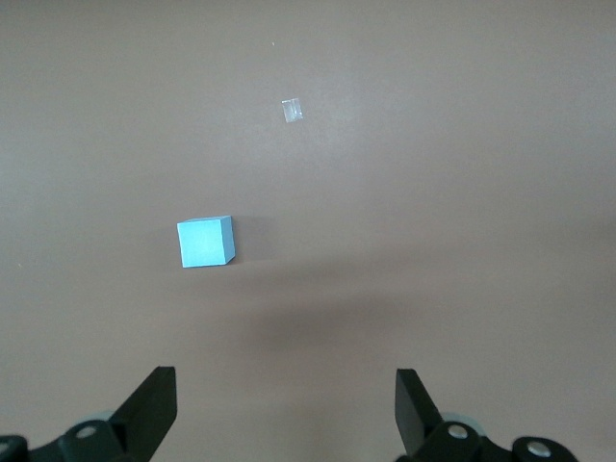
Prompt: how far away is the blue block from the camera in this shot
A) 20 cm
B) 32 cm
C) 79 cm
D) 50 cm
Response: D

Prompt: Jaw opening for the blue block?
A) 7 cm
B) 4 cm
C) 2 cm
Response: A

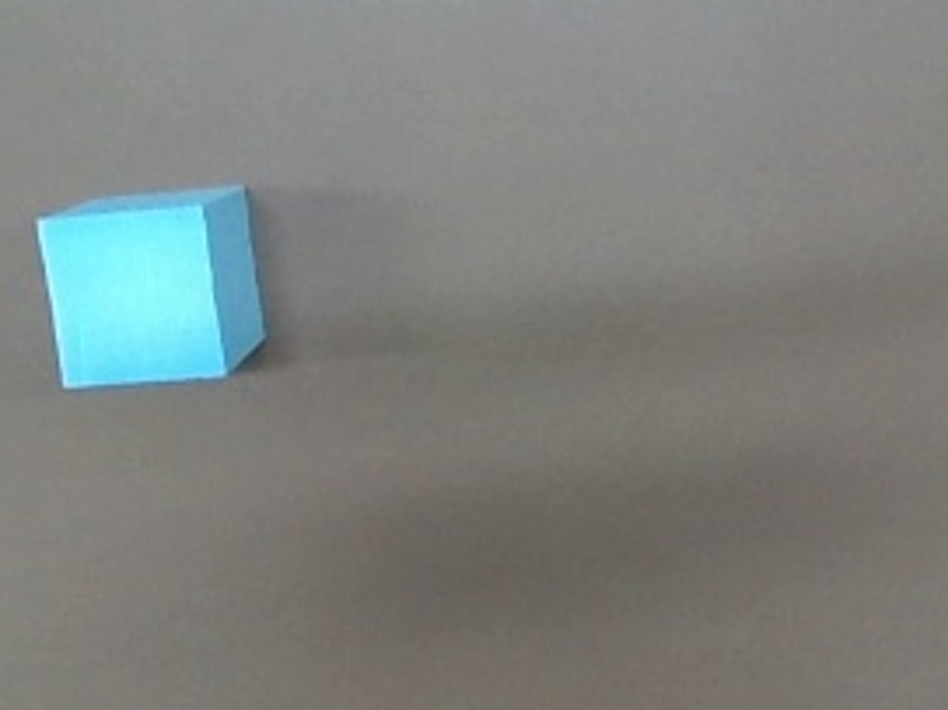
Prompt: how far away is the blue block from the camera in this shot
A) 17 cm
B) 10 cm
C) 28 cm
D) 48 cm
Response: D

